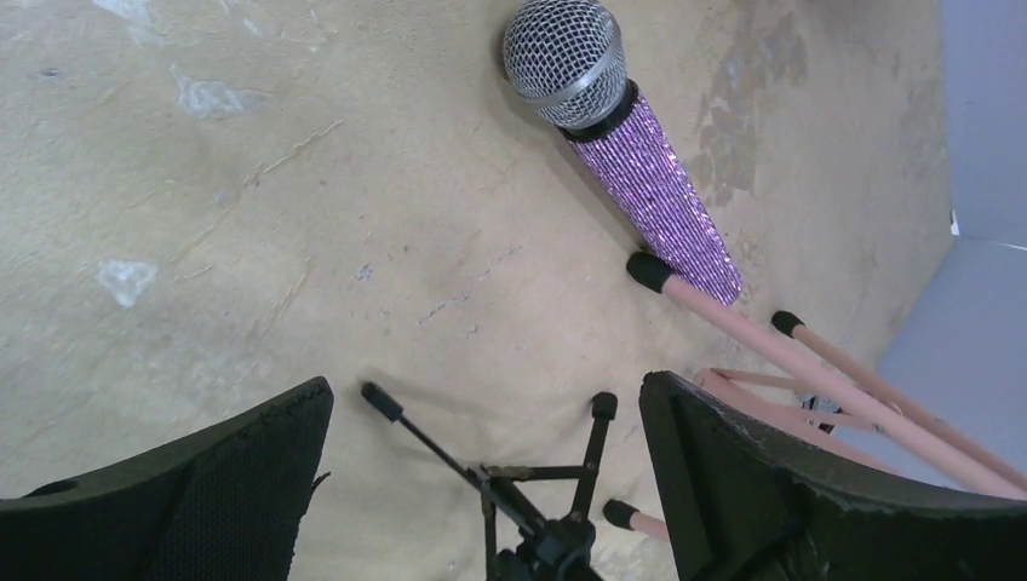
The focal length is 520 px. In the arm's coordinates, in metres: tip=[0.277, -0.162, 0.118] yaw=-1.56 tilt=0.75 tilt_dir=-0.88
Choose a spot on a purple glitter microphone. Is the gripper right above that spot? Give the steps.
Purple glitter microphone: pixel (561, 39)
Spot straight below the gripper: (357, 276)
Error right in the picture ~ 0.076 m
Error up in the picture ~ 0.095 m
Picture right, in the arm's axes = (cos(yaw), sin(yaw)) = (cos(-1.56), sin(-1.56)) = (0.011, -1.000)
Picture up, in the arm's axes = (-sin(yaw), cos(yaw)) = (1.000, 0.011)
Move = error right * picture right + error up * picture up = 0.076 * (0.011, -1.000) + 0.095 * (1.000, 0.011) = (0.096, -0.075) m
Target = tip + move = (0.277, -0.162) + (0.096, -0.075) = (0.373, -0.237) m
Length of the move = sqrt(0.096**2 + (-0.075)**2) = 0.122 m
Lined up (within 0.02 m)? 0.122 >= 0.02, so no
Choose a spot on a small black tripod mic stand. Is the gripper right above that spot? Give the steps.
Small black tripod mic stand: pixel (550, 556)
Spot straight below the gripper: (357, 276)
Error right in the picture ~ 0.051 m
Error up in the picture ~ -0.131 m
Picture right, in the arm's axes = (cos(yaw), sin(yaw)) = (cos(-1.56), sin(-1.56)) = (0.011, -1.000)
Picture up, in the arm's axes = (-sin(yaw), cos(yaw)) = (1.000, 0.011)
Move = error right * picture right + error up * picture up = 0.051 * (0.011, -1.000) + (-0.131) * (1.000, 0.011) = (-0.130, -0.052) m
Target = tip + move = (0.277, -0.162) + (-0.130, -0.052) = (0.147, -0.214) m
Length of the move = sqrt((-0.130)**2 + (-0.052)**2) = 0.140 m
Lined up (within 0.02 m)? 0.140 >= 0.02, so no
